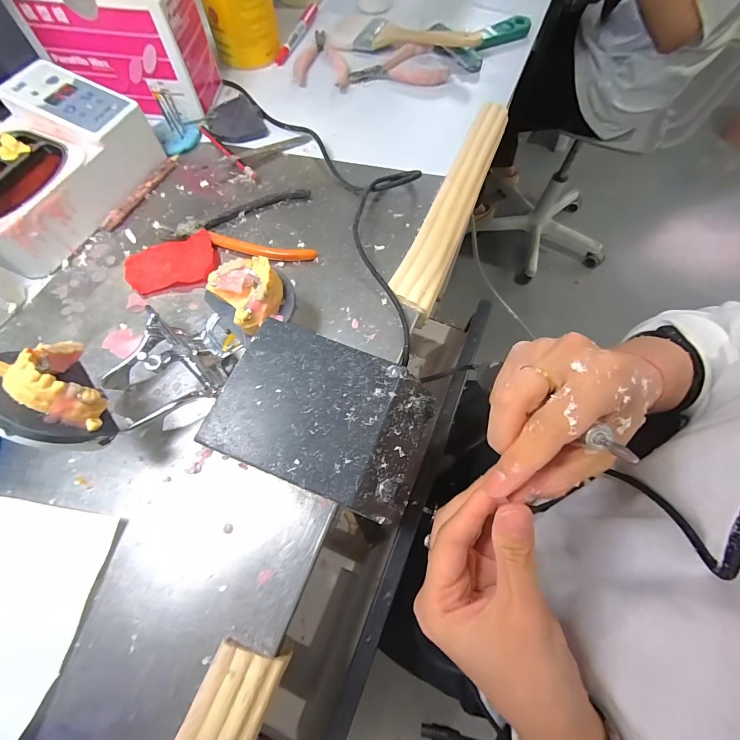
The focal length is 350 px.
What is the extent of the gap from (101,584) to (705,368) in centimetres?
47.5

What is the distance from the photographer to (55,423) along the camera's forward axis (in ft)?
0.633

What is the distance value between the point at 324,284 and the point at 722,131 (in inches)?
87.00

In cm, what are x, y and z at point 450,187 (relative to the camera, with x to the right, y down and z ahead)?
(8.5, -19.3, 36.9)

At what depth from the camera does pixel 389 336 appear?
308 millimetres

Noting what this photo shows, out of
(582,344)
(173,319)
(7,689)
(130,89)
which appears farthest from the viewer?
(130,89)

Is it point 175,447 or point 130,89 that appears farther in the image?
point 130,89

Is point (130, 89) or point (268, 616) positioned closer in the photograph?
point (268, 616)

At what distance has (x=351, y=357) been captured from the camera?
206 mm

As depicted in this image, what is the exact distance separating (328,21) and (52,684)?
2.480ft

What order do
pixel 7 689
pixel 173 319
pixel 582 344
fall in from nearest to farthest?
pixel 582 344, pixel 7 689, pixel 173 319

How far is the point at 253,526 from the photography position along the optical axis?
0.808ft

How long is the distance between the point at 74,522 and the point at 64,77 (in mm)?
402

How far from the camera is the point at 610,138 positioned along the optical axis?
2.948 ft

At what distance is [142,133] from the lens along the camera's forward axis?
1.152ft

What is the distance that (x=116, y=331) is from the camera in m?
0.300

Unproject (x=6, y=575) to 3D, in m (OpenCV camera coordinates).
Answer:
(-0.231, 0.131, 0.222)

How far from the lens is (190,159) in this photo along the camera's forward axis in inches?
15.29

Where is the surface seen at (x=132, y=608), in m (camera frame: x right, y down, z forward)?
(-0.152, 0.153, 0.224)

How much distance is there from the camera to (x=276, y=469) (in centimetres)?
18.0

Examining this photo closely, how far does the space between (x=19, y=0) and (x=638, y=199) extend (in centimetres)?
215.1

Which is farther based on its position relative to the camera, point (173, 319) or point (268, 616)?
point (173, 319)

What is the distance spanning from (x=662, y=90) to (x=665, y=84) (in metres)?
0.013
